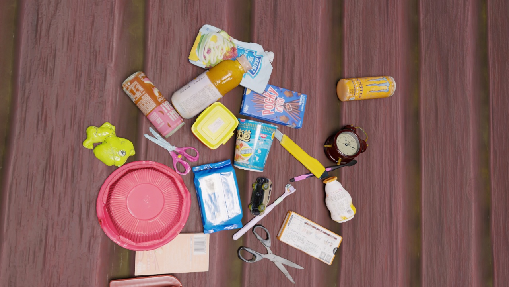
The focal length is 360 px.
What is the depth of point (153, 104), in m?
0.764
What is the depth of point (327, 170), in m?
0.918
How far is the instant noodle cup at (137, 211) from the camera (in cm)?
75.7
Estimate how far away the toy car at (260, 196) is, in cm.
85.5
